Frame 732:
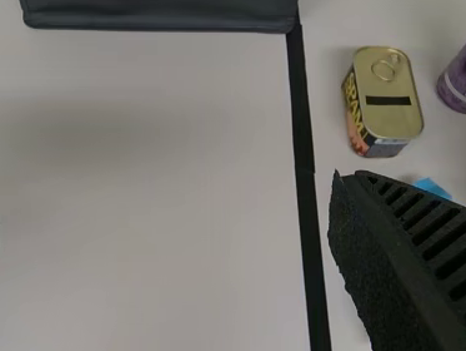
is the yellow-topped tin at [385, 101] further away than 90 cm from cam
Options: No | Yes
No
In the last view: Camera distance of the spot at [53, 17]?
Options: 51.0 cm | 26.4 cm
51.0 cm
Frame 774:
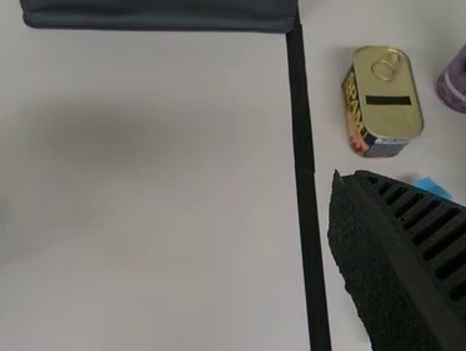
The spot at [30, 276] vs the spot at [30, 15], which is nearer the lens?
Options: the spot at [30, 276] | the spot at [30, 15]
the spot at [30, 276]
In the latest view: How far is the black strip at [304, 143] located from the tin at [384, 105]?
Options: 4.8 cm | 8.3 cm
8.3 cm
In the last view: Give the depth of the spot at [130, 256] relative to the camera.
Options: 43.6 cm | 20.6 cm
43.6 cm
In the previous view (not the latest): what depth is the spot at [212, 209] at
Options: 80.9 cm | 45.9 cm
45.9 cm
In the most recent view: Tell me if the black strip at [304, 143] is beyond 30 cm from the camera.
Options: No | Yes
Yes
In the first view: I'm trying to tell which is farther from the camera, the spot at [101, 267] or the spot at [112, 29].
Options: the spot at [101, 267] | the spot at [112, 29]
the spot at [112, 29]
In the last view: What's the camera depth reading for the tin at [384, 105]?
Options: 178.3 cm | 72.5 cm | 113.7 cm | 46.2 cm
46.2 cm
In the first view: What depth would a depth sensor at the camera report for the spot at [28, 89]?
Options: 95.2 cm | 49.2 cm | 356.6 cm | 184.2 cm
49.2 cm
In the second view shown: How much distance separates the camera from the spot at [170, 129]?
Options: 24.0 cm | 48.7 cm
48.7 cm
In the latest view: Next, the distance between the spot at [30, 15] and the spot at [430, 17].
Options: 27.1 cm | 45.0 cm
45.0 cm
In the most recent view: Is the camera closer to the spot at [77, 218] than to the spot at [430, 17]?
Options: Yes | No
Yes
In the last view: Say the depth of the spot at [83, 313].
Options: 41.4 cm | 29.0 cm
41.4 cm
